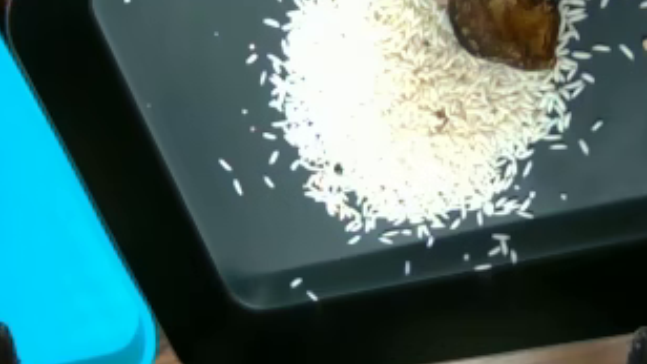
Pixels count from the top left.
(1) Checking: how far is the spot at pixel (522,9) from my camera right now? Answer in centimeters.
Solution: 23 cm
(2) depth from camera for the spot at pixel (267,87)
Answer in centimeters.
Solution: 27 cm
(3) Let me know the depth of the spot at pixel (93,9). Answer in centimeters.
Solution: 27 cm
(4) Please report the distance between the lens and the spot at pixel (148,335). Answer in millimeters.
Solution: 333 mm
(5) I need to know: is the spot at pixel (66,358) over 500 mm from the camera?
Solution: no
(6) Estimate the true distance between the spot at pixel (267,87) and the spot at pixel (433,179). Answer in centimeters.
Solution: 8 cm
